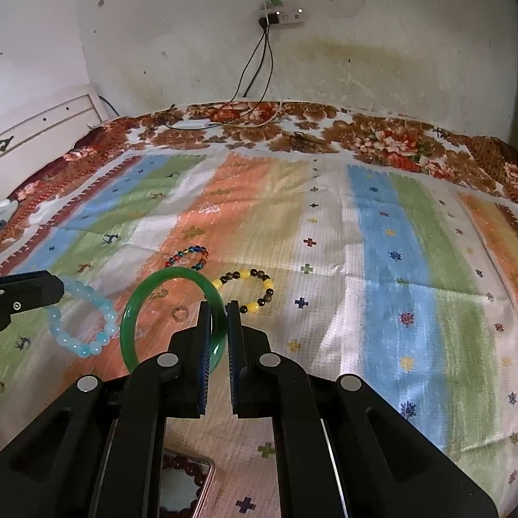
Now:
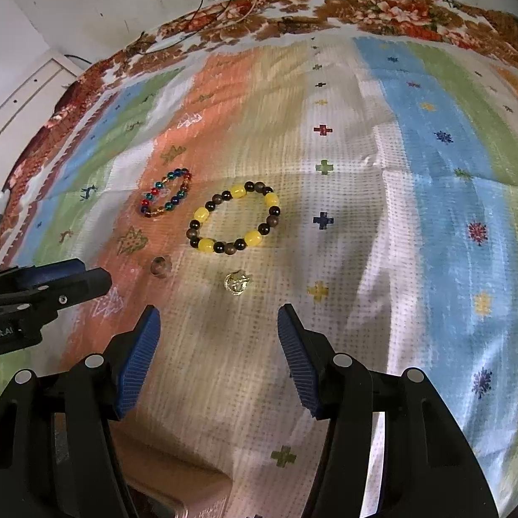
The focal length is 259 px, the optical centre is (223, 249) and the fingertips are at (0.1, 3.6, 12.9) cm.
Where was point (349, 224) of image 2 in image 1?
[318, 307]
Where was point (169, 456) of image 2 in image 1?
[171, 451]
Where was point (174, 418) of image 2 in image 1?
[182, 421]
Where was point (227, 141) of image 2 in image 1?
[238, 235]
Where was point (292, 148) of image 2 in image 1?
[286, 252]
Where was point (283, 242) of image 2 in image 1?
[273, 313]
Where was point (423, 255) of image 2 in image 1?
[365, 331]
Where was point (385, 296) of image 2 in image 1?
[337, 351]
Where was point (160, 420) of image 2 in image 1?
[169, 422]
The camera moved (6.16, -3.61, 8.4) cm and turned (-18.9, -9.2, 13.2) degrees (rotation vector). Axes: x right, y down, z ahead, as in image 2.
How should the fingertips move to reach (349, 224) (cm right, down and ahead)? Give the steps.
In image 1: (318, 307)
Lens distortion: too large to triangulate
Estimated depth ≈ 18.1 cm
Right of the camera ≈ 9.7 cm
Down from the camera ≈ -1.9 cm
From the fingertips = (right, down, depth) − fingertips = (9.7, -1.9, 18.1) − (0.1, 3.6, 12.9) = (9.6, -5.5, 5.2) cm
Between the fingers? no
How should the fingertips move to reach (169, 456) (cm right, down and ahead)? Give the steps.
In image 1: (171, 451)
Lens distortion: significant, but it mostly cancels in the depth
With the camera's turn undone = (171, 451) rotated by (18.9, 9.2, -13.2) degrees = (249, 339)
Disparity in y = 339 − 456 = -117 px
Pixels from centre = 339 − 249 = 90 px
Depth = (focal length × move down − pixels from centre × move ahead) / disparity = (259 × (-3.61) − 90 × 8.4) / (-117) = (-934.99 − 756) / (-117) = -1690.99 / (-117) = 14.5 cm
Right of the camera ≈ -4.0 cm
Down from the camera ≈ 15.5 cm
From the fingertips = (right, down, depth) − fingertips = (-4.0, 15.5, 14.5) − (0.1, 3.6, 12.9) = (-4.1, 11.9, 1.6) cm
Between the fingers? no
